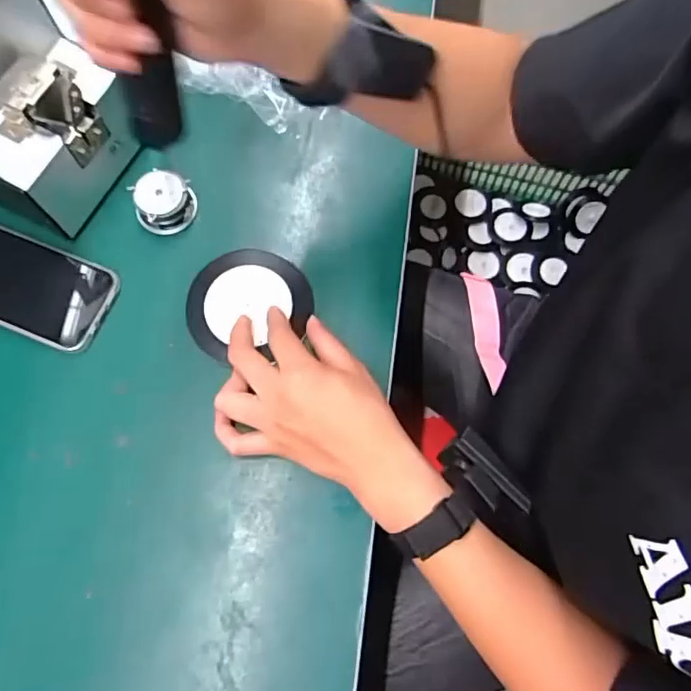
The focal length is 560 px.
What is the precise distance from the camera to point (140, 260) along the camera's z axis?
1.555ft

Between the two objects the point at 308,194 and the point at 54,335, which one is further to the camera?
the point at 308,194

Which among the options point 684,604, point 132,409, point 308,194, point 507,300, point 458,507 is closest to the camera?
point 684,604

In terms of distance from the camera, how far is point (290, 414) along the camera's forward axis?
0.387 m

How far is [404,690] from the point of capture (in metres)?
0.525

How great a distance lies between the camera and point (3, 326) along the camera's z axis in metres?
0.448

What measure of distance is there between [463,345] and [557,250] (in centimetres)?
74.7

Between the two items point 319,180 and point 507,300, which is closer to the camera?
point 319,180

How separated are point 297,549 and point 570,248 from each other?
1.074 meters

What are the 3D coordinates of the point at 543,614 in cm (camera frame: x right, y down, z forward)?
(12.5, 16.9, 35.5)

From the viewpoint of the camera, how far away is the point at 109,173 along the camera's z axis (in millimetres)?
470

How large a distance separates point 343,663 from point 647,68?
411mm

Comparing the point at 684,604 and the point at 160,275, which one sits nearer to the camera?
the point at 684,604

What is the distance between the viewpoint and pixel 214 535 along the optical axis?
414 mm

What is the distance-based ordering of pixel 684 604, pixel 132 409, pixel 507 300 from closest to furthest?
pixel 684 604 < pixel 132 409 < pixel 507 300

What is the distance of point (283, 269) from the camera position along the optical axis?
0.469 meters

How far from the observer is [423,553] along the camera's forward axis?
0.362 metres

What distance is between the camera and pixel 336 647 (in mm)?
393

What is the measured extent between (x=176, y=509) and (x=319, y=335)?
0.167 m

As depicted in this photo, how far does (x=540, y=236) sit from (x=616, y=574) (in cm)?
108.5

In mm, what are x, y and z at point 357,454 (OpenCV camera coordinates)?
(8, 74, 386)

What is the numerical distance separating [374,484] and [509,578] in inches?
4.18

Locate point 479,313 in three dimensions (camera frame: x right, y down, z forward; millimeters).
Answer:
(153, -36, 645)
